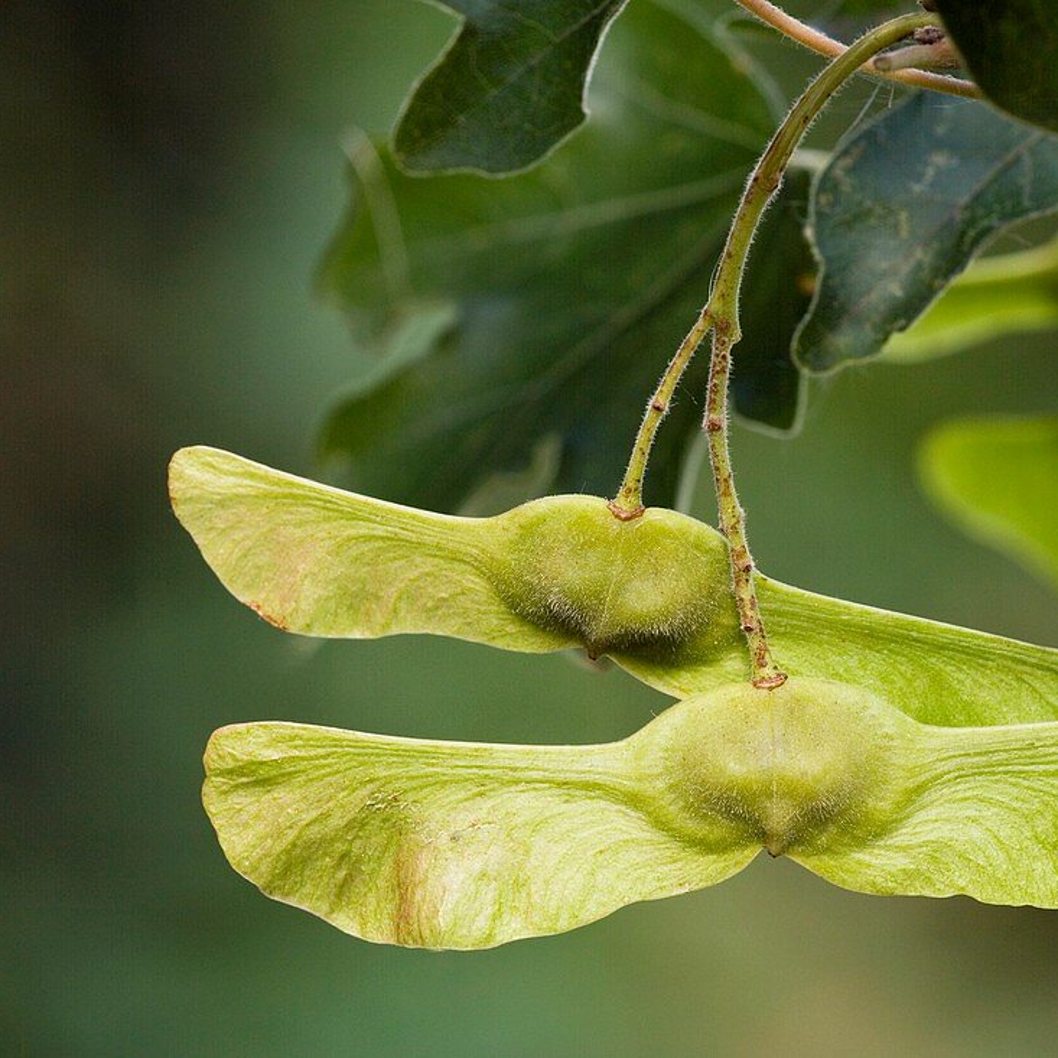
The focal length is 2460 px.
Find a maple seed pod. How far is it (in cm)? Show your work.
Position in the image: (781, 764)
Edges: (651, 764), (902, 768)
Span in pixels = sqrt((902 - 651)**2 + (768 - 764)**2) = 251 px
Real span ~ 1.2 cm
Distance from the camera = focal length * real span / span in pixels = 2460 * 1.2 / 251 = 11.8 cm
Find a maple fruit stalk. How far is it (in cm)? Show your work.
Position in the image: (731, 334)
Edges: (754, 681), (873, 29)
Span in pixels = sqrt((873 - 754)**2 + (681 - 29)**2) = 663 px
Real span ~ 3.3 cm
Distance from the camera = focal length * real span / span in pixels = 2460 * 3.3 / 663 = 12.2 cm
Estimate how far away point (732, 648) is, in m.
0.12
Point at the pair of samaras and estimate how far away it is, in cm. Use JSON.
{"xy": [722, 754], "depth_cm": 11.6}
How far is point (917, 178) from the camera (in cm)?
15.3
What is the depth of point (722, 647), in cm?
12.3
